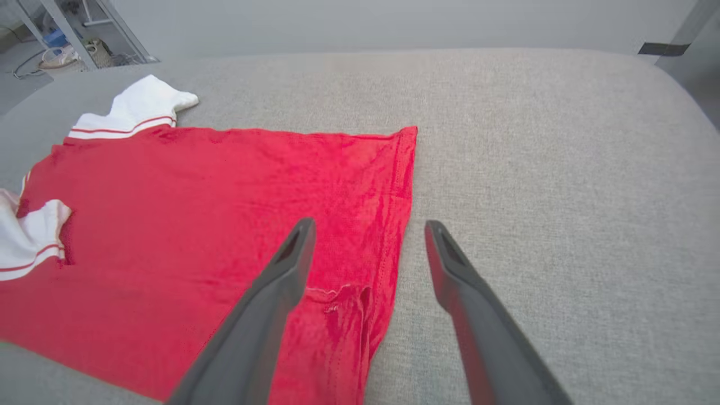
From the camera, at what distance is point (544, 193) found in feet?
0.72

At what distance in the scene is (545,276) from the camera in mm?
185

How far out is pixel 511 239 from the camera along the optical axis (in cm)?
20.1

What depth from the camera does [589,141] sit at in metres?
0.24

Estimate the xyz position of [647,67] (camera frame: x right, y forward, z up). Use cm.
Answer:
(34.7, 30.9, 16.3)

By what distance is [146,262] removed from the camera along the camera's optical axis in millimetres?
235

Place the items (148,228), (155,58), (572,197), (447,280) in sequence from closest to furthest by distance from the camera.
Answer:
(447,280), (572,197), (148,228), (155,58)

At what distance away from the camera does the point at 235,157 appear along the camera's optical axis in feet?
0.92

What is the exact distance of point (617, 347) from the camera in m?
0.16

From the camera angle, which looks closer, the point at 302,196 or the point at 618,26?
the point at 302,196

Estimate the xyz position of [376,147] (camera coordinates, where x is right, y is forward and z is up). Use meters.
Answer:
(0.017, 0.261, 0.052)

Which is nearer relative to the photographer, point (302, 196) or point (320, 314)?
point (320, 314)

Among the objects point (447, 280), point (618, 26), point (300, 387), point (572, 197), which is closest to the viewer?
point (447, 280)

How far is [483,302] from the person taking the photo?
71 mm

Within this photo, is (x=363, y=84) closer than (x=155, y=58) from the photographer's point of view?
Yes

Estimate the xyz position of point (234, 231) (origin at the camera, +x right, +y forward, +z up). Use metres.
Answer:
(-0.105, 0.234, -0.024)

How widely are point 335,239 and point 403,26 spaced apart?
19.46 inches

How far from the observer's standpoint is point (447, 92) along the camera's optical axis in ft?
1.00

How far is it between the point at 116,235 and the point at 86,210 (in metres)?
0.06

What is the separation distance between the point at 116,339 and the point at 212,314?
86 millimetres

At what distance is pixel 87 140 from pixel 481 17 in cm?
62.7

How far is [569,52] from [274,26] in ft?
1.84

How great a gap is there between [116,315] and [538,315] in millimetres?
316
